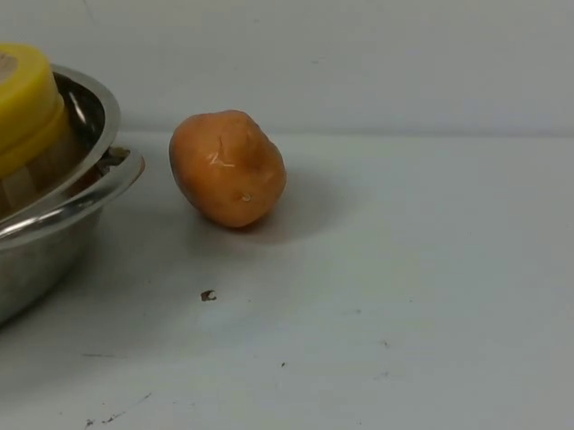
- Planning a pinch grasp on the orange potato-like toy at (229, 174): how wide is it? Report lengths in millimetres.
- Approximately 70 millimeters
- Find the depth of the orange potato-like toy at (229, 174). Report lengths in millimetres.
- Approximately 445 millimeters
